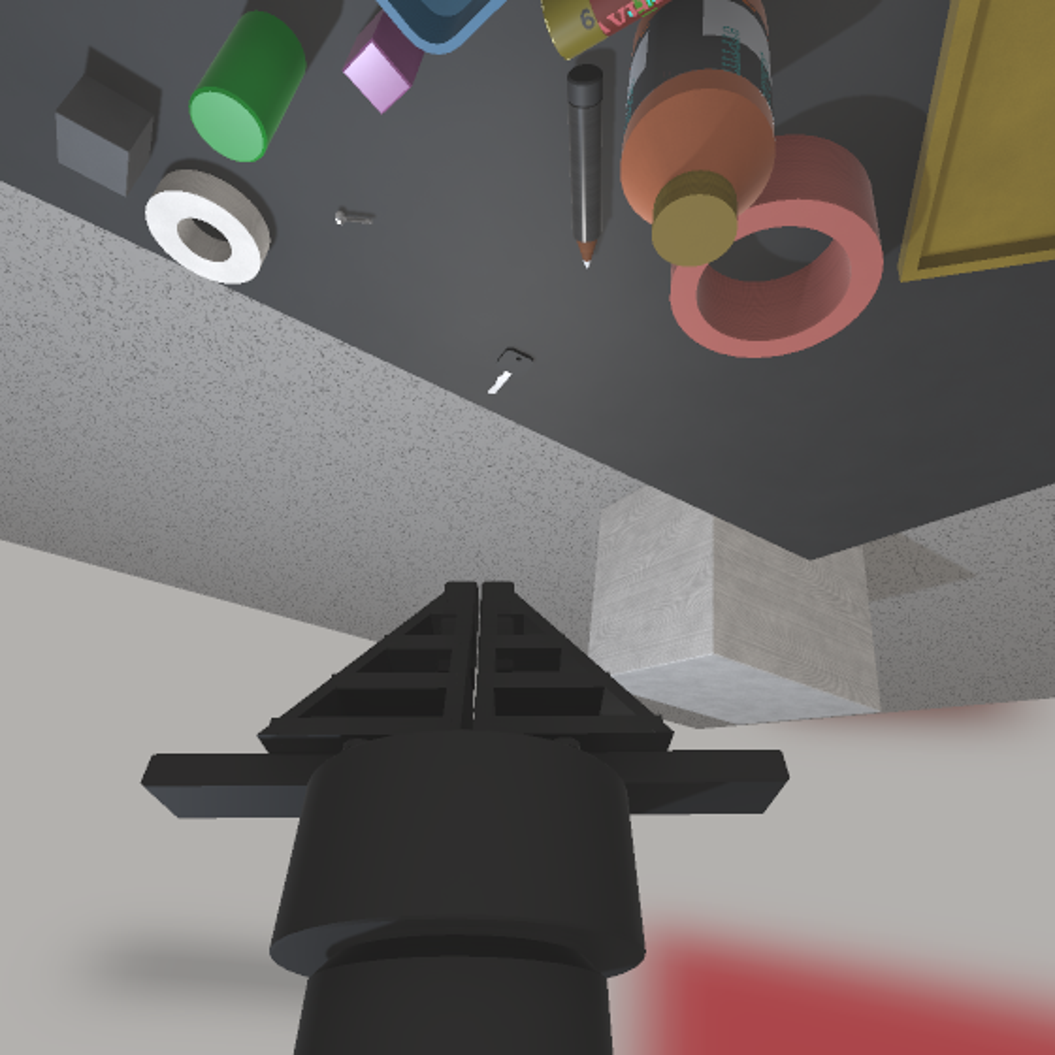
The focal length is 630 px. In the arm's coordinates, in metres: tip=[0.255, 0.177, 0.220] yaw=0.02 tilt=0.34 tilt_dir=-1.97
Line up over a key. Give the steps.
Key: pixel (511, 366)
Spot straight below the gripper: (578, 40)
Offset right in the image ≈ -0.035 m
Offset up in the image ≈ -0.231 m
Image right, in the arm's axes = (cos(yaw), sin(yaw)) = (cos(0.02), sin(0.02)) = (1.000, 0.020)
Image up, in the arm's axes = (-sin(yaw), cos(yaw)) = (-0.020, 1.000)
Move = offset right × image right + offset up × image up = -0.035 × (1.000, 0.020) + (-0.231) × (-0.020, 1.000) = (-0.030, -0.232) m
New position = tip + move = (0.255, 0.177) + (-0.030, -0.232) = (0.225, -0.055) m
Length of the move = √((-0.030)² + (-0.232)²) = 0.234 m
Lined up before moving (within 0.02 m)? 0.234 ≥ 0.02, so no
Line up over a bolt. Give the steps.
Bolt: pixel (351, 219)
Spot straight below the gripper: (578, 40)
Offset right in the image ≈ -0.130 m
Offset up in the image ≈ -0.114 m
Image right, in the arm's axes = (cos(yaw), sin(yaw)) = (cos(0.02), sin(0.02)) = (1.000, 0.020)
Image up, in the arm's axes = (-sin(yaw), cos(yaw)) = (-0.020, 1.000)
Move = offset right × image right + offset up × image up = -0.130 × (1.000, 0.020) + (-0.114) × (-0.020, 1.000) = (-0.128, -0.117) m
New position = tip + move = (0.255, 0.177) + (-0.128, -0.117) = (0.127, 0.060) m
Length of the move = √((-0.128)² + (-0.117)²) = 0.173 m
Lined up before moving (within 0.02 m)? 0.173 ≥ 0.02, so no
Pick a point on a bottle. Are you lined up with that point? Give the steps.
Bottle: pixel (697, 125)
Spot straight below the gripper: (578, 40)
Offset right in the image ≈ 0.048 m
Offset up in the image ≈ 0.009 m (as if seen from straight overhead; perspective puts the point's pixel below the landing spot)
Image right, in the arm's axes = (cos(yaw), sin(yaw)) = (cos(0.02), sin(0.02)) = (1.000, 0.020)
Image up, in the arm's axes = (-sin(yaw), cos(yaw)) = (-0.020, 1.000)
Move = offset right × image right + offset up × image up = 0.048 × (1.000, 0.020) + 0.009 × (-0.020, 1.000) = (0.048, 0.010) m
New position = tip + move = (0.255, 0.177) + (0.048, 0.010) = (0.303, 0.187) m
Length of the move = √(0.048² + 0.010²) = 0.049 m
Lined up (within 0.02 m)? 0.049 ≥ 0.02, so no
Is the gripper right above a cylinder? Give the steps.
Cylinder: pixel (247, 87)
Spot straight below the gripper: (578, 40)
Offset right in the image ≈ -0.137 m
Offset up in the image ≈ -0.014 m
Image right, in the arm's axes = (cos(yaw), sin(yaw)) = (cos(0.02), sin(0.02)) = (1.000, 0.020)
Image up, in the arm's axes = (-sin(yaw), cos(yaw)) = (-0.020, 1.000)
Move = offset right × image right + offset up × image up = -0.137 × (1.000, 0.020) + (-0.014) × (-0.020, 1.000) = (-0.137, -0.017) m
New position = tip + move = (0.255, 0.177) + (-0.137, -0.017) = (0.118, 0.160) m
Length of the move = √((-0.137)² + (-0.017)²) = 0.138 m
Lined up (within 0.02 m)? 0.138 ≥ 0.02, so no
